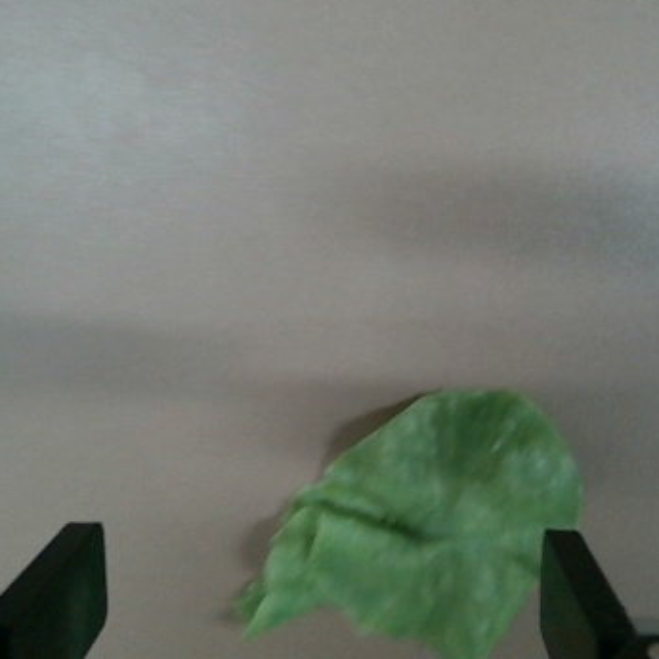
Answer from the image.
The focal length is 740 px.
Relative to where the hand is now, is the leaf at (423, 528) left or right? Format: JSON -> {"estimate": "right"}
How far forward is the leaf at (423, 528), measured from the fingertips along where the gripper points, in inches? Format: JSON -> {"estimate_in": 5.1}
